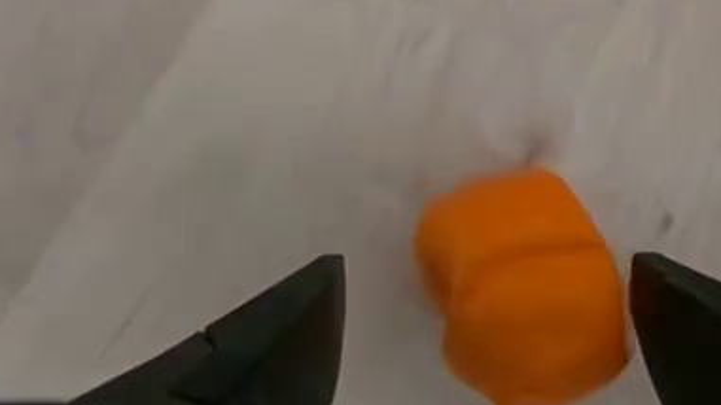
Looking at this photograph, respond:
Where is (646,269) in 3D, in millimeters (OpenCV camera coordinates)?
(47, 11, 96)

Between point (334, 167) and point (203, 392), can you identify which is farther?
point (334, 167)

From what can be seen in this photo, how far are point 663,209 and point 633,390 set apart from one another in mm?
38

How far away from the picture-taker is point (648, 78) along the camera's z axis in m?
0.12

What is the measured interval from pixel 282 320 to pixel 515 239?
0.124 ft

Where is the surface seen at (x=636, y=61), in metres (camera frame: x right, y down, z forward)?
(0.059, -0.030, 0.124)

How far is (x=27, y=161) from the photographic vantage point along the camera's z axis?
13.2cm

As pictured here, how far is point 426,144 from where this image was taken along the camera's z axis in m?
0.13

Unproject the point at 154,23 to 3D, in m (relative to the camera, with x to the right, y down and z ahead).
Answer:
(-0.043, -0.037, 0.131)

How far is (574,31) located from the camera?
0.411 ft

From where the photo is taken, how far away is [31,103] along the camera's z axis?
0.435 ft

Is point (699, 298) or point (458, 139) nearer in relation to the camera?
point (699, 298)

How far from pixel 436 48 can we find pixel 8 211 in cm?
9.3

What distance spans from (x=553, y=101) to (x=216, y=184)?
0.07m

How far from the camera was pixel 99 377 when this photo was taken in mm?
130

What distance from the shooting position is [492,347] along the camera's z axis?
0.09 m

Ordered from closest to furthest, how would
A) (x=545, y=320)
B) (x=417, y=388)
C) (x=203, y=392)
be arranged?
(x=203, y=392)
(x=545, y=320)
(x=417, y=388)

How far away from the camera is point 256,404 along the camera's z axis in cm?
6.9

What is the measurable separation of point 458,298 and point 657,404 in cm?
6.0

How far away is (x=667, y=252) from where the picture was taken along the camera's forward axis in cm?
12.3

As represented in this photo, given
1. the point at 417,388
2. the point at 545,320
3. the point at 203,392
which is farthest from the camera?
the point at 417,388

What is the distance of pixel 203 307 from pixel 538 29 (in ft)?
0.30

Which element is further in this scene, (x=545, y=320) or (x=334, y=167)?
(x=334, y=167)
